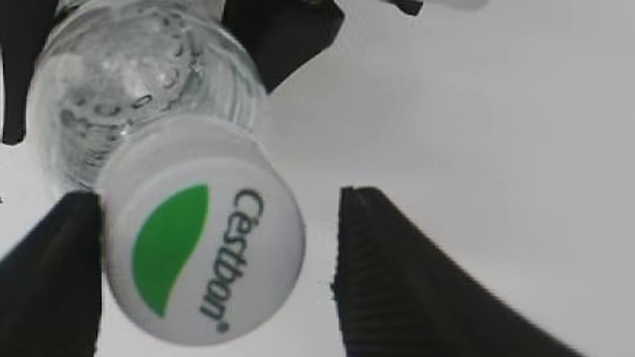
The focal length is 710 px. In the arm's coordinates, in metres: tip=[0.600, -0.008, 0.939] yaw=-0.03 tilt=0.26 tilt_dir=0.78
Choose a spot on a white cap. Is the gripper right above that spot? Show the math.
White cap: pixel (204, 235)
Where the gripper would land: (224, 244)
Offset right in the picture ≈ -0.006 m
Offset up in the picture ≈ 0.010 m
Picture right, in the arm's axes = (cos(yaw), sin(yaw)) = (cos(-0.03), sin(-0.03)) = (1.000, -0.030)
Picture up, in the arm's axes = (-sin(yaw), cos(yaw)) = (0.030, 1.000)
Move = offset right · picture right + offset up · picture up = -0.006 · (1.000, -0.030) + 0.010 · (0.030, 1.000) = (-0.006, 0.010) m
Goal = tip + move = (0.600, -0.008) + (-0.006, 0.010) = (0.594, 0.002) m
Length of the move = √((-0.006)² + 0.010²) = 0.012 m
Lined up (within 0.02 m)? 0.012 < 0.02, so yes
